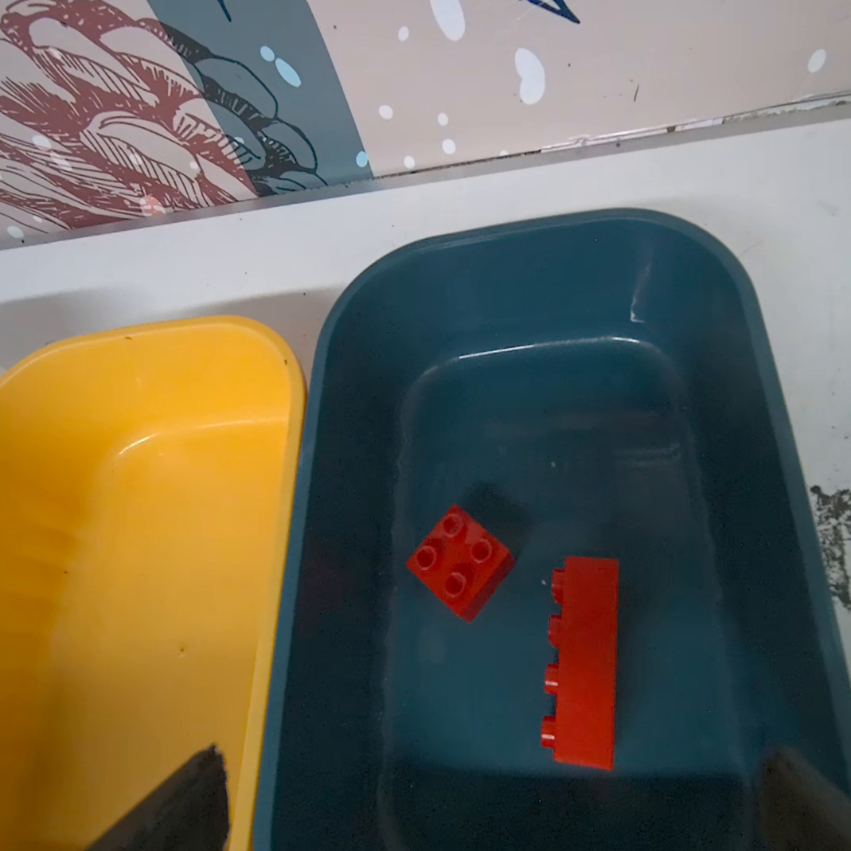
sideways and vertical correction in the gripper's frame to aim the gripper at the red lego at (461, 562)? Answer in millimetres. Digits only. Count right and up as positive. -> [-11, -41]
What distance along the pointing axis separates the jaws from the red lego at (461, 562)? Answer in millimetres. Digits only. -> 115
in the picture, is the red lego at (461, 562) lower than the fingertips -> no
